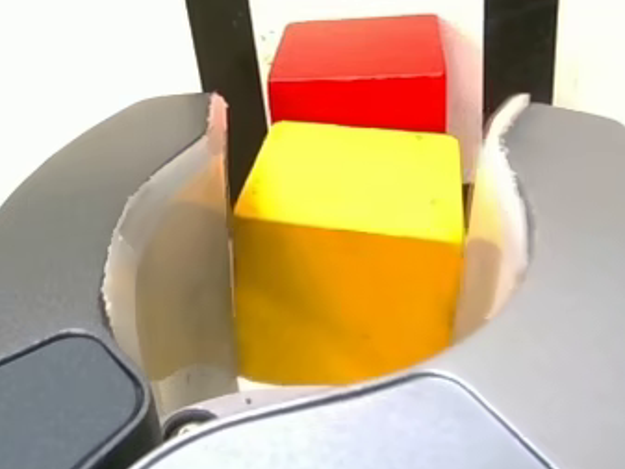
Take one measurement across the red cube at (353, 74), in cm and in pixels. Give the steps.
Physical span ≈ 4.0 cm
Endpoints: (269, 74), (446, 74)
Span in the image = 446 - 269 = 177 px
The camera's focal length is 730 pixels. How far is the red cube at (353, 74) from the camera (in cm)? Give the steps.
Depth = focal length * physical span / span in the image = 730 * 4.0 / 177 = 16.5 cm
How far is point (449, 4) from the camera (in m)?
0.19
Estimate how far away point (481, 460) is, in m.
0.06
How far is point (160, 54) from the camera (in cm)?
21.3
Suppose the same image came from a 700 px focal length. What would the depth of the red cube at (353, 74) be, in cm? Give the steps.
Depth = focal length * physical span / span in the image = 700 * 4.0 / 177 = 15.8 cm
